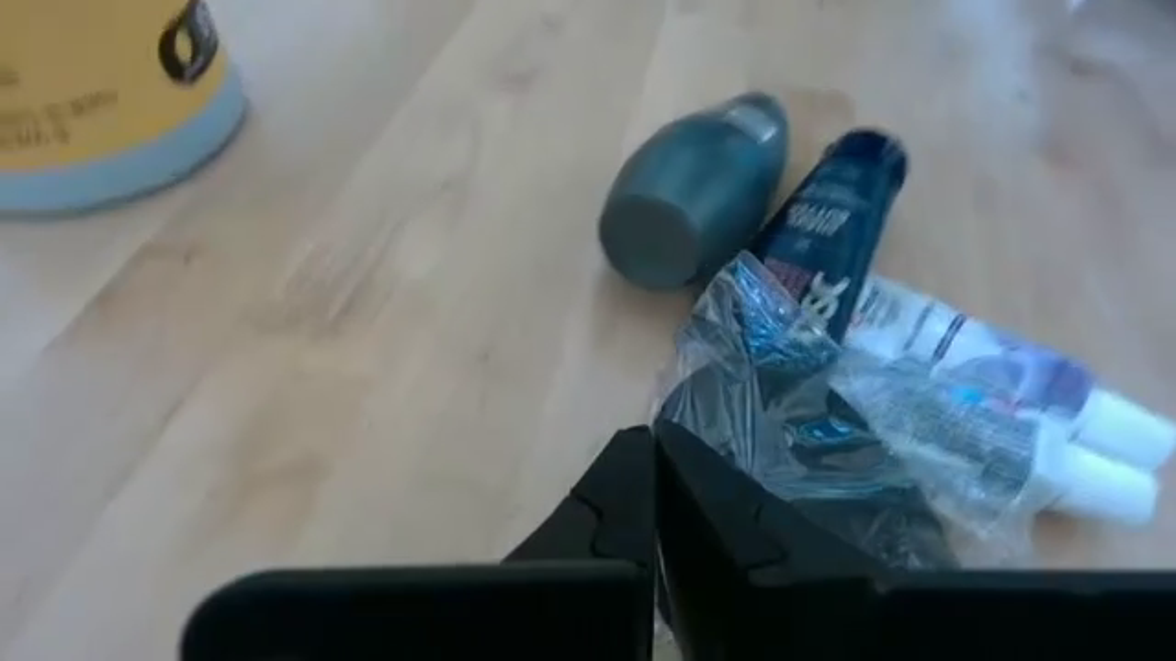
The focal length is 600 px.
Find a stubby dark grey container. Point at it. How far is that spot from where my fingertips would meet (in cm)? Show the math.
Where the fingertips would meet: pixel (647, 441), depth ~ 11.0 cm
Stubby dark grey container: pixel (691, 193), depth ~ 16.4 cm
Forward = object depth - fingertip depth = 16.4 - 11.0 = 5.4 cm
Right of the fingertips ~ 1.7 cm
Down from the fingertips ~ -5.8 cm
Straight-line distance = sqrt(forward**2 + right**2 + down**2) = sqrt(5.4**2 + 1.7**2 + (-5.8)**2) = 8.1 cm
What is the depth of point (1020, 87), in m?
0.28
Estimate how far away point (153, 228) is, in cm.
20.1
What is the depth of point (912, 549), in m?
0.15
